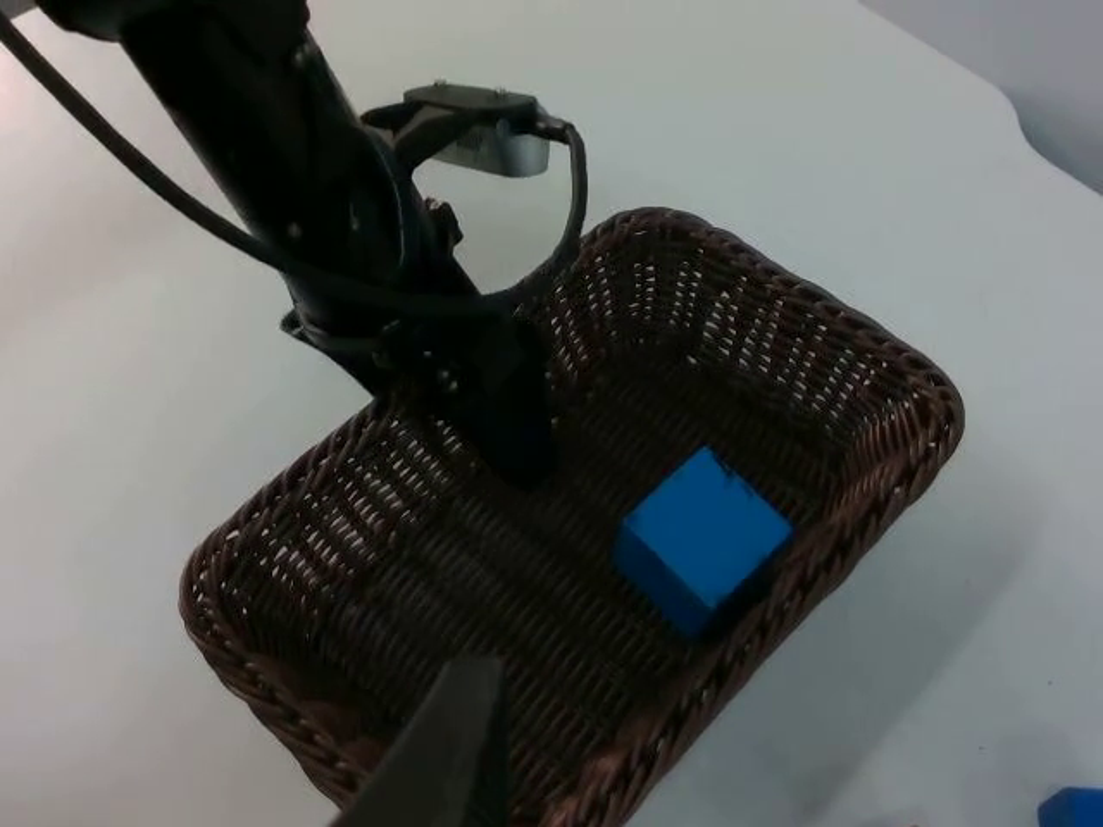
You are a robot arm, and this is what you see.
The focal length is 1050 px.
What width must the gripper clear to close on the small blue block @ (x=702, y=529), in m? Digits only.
0.063
